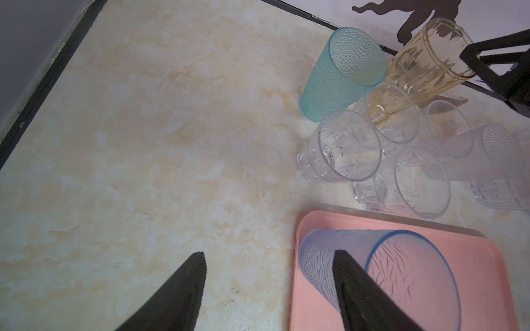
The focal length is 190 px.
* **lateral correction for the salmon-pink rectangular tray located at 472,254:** right 35.5 cm
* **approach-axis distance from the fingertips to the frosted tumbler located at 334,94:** 18.3 cm
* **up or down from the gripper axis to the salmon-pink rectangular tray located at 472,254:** down
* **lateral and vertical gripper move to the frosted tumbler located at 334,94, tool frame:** right 8.7 cm; up 4.9 cm
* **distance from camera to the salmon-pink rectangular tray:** 32.0 cm
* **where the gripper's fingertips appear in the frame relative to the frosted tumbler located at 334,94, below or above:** below
